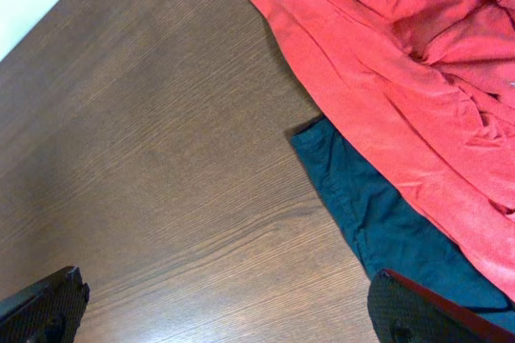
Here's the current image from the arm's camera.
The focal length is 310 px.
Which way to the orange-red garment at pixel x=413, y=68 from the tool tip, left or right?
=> right
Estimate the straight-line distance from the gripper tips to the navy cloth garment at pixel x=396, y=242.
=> roughly 28.1 centimetres
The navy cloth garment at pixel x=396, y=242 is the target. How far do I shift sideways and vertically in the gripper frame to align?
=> 17.1 centimetres right, 12.5 centimetres down
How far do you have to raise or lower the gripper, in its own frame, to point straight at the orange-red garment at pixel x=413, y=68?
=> 4.1 centimetres up
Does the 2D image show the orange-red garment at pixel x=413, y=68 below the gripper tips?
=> no
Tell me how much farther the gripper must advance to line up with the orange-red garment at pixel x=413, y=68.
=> roughly 21.5 centimetres
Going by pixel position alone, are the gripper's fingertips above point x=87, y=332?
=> yes
